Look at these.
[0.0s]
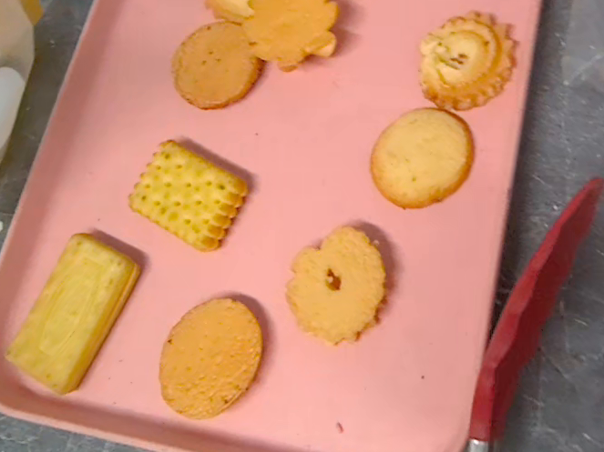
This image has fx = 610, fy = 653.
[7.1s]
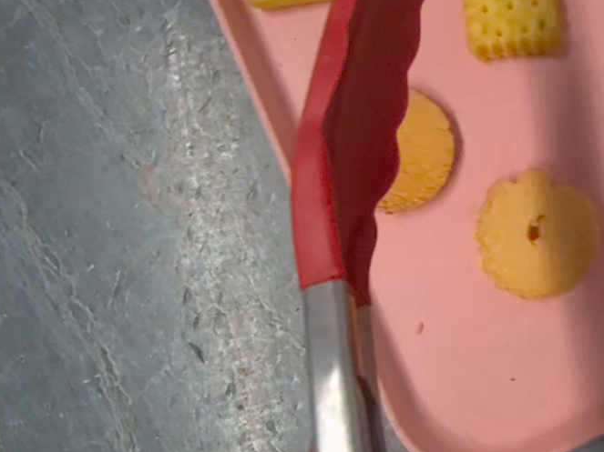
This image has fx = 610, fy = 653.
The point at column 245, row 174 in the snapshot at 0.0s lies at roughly 29.0 cm from the camera.
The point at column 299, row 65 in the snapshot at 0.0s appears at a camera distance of 29.3 cm.
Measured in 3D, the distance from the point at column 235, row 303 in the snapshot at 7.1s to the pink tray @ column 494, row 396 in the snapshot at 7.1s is 9.4 cm.
